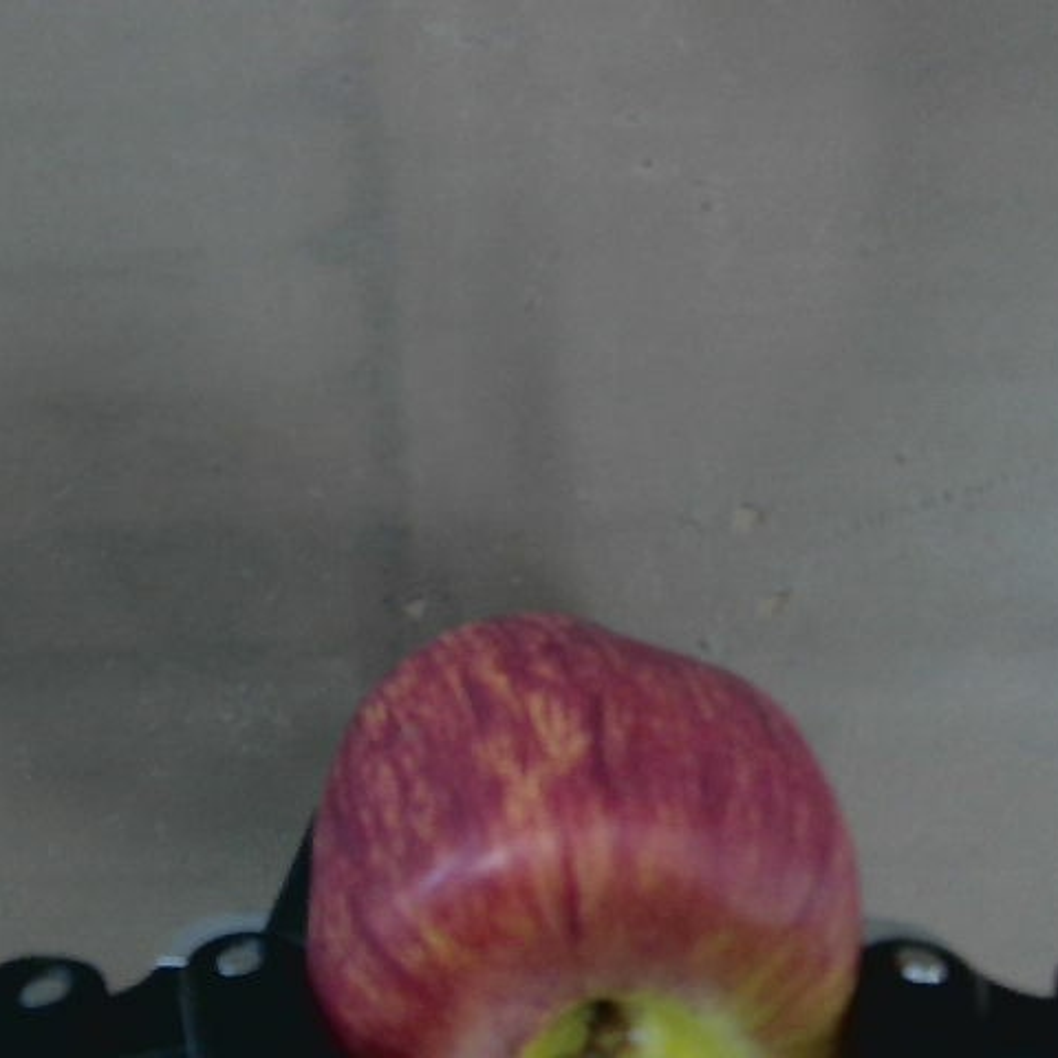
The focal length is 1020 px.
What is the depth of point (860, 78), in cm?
13.3
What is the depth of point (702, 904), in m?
0.096
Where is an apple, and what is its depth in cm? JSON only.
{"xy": [583, 854], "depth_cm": 9.6}
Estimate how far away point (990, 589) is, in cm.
15.0
